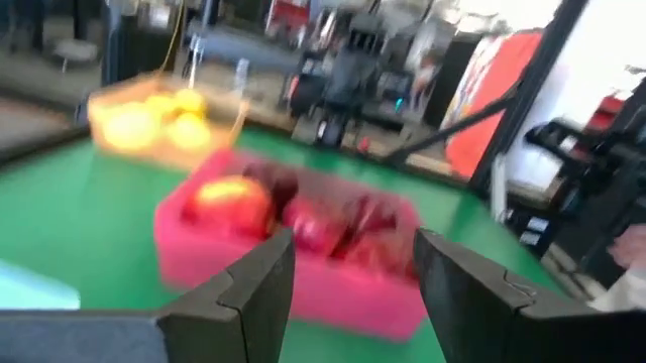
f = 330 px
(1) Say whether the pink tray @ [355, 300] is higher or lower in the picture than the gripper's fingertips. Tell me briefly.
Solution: The pink tray @ [355, 300] is lower in the picture.
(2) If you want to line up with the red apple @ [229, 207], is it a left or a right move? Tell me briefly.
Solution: Left, that's it.
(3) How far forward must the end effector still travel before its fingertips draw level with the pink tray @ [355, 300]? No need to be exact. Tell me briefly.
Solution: Roughly 0.13 m.
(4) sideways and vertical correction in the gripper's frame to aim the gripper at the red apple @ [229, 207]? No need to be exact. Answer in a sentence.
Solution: It's 0.10 m left and 0.06 m down.
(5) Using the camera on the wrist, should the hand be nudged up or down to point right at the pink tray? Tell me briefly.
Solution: Down, in the image.
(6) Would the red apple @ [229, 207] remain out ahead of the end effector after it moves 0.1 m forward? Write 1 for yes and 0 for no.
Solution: 1
